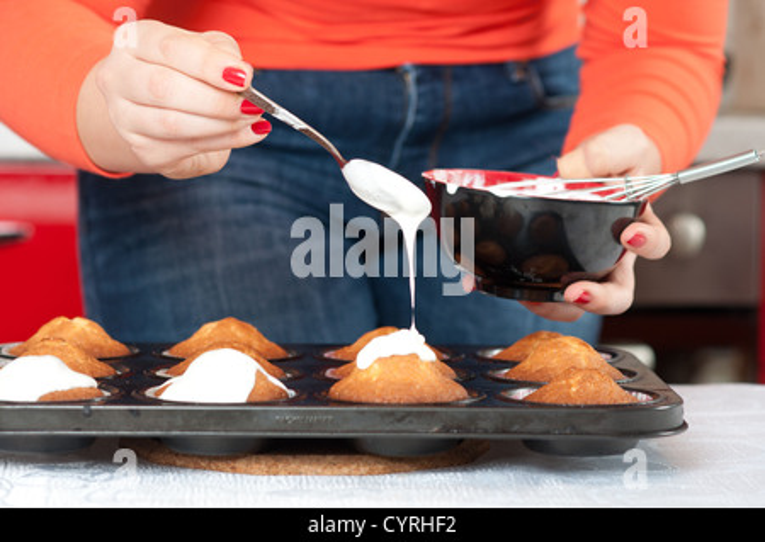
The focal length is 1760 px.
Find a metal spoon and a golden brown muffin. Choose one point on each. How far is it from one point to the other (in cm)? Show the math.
Metal spoon: pixel (291, 121), depth ≈ 94.4 cm
Golden brown muffin: pixel (398, 383), depth ≈ 91.2 cm
Offset in the image plane ≈ 14.9 cm
Depth offset = 94.4 − 91.2 = 3.2 cm
Distance = √(offset in the image plane² + depth offset²) = √(14.9² + 3.2²) = 15.2 cm
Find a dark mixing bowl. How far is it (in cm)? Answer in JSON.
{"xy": [526, 235], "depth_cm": 96.8}
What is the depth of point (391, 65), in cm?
119.2
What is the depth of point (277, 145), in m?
1.182
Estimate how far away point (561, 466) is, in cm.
90.0
